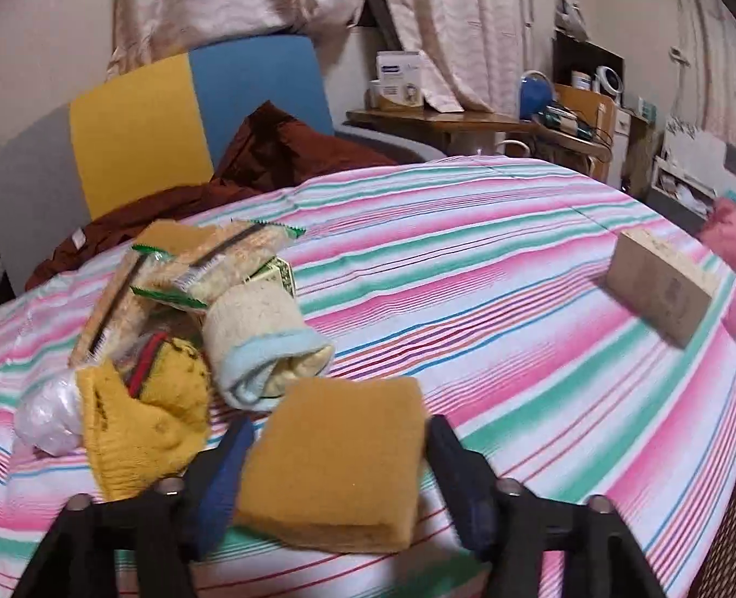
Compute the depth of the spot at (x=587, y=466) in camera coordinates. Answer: 4.6 in
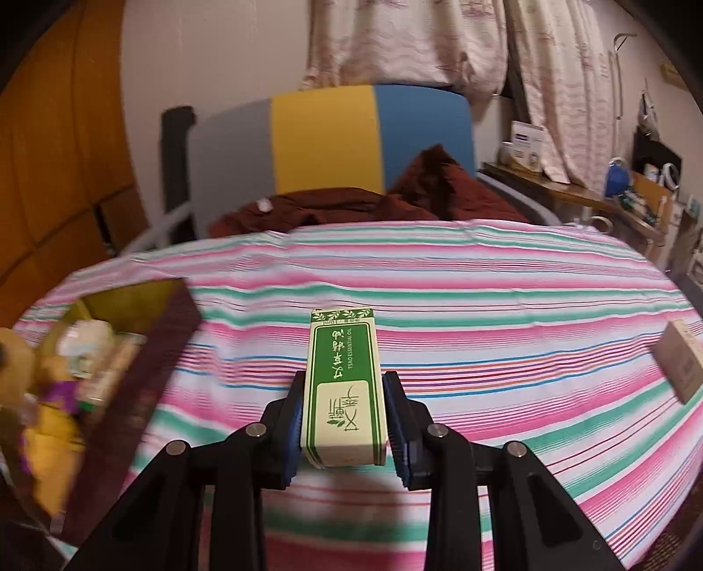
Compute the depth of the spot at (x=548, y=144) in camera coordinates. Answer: 30.3 in
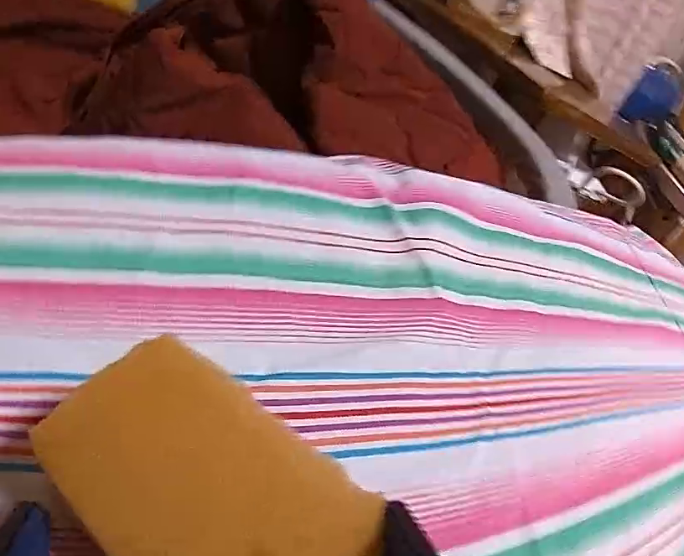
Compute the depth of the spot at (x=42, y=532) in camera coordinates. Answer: 3.2 in
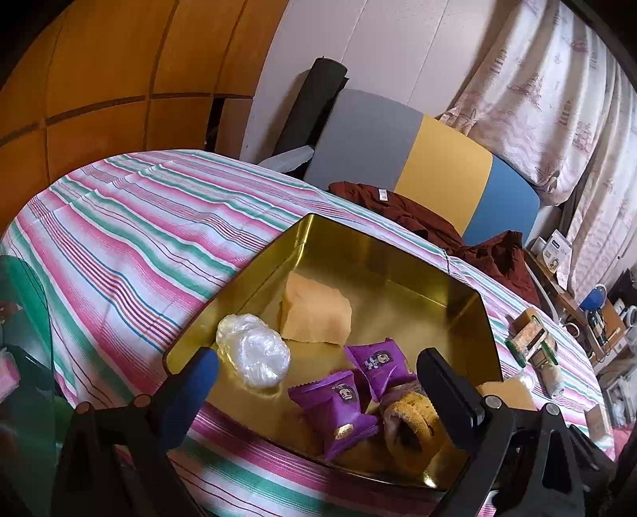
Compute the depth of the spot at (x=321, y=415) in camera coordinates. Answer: 5.7 in
